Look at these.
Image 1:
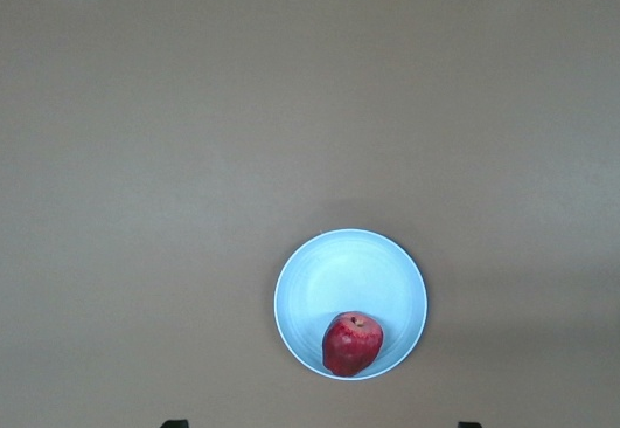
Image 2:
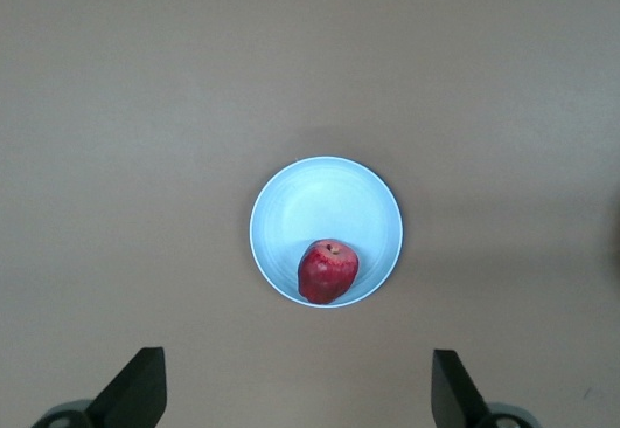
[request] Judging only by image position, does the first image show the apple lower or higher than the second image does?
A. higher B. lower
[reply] B
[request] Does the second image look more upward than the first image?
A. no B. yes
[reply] A
